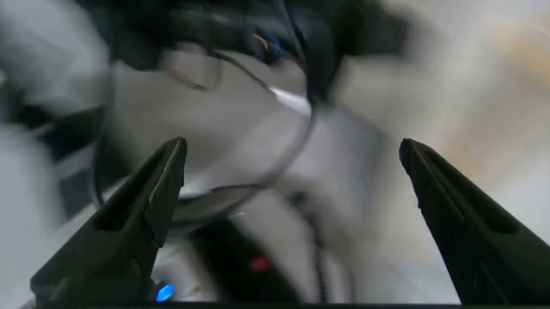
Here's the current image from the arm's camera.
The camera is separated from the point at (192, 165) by 36.6 inches.
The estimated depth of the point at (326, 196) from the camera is 33.9 inches.
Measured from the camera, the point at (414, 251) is 29.0 inches away.
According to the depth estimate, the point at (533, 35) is 18.3 inches from the camera.
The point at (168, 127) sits 31.1 inches from the camera.
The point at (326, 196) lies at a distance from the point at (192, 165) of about 17.5 inches.
